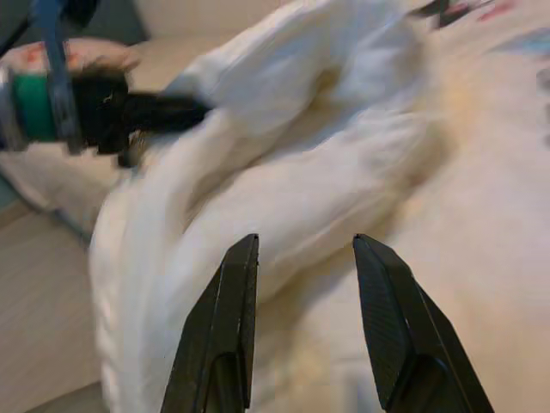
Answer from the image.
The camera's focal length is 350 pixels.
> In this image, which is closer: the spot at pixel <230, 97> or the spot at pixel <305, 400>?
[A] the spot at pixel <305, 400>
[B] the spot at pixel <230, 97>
[A]
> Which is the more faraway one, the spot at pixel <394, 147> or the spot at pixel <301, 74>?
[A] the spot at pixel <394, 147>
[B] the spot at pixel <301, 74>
[B]
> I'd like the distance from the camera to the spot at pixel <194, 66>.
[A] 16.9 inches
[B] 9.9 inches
[B]
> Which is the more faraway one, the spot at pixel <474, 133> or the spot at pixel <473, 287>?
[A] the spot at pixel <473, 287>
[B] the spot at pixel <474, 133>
[B]
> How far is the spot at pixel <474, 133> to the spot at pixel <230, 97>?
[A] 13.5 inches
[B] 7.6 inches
[B]
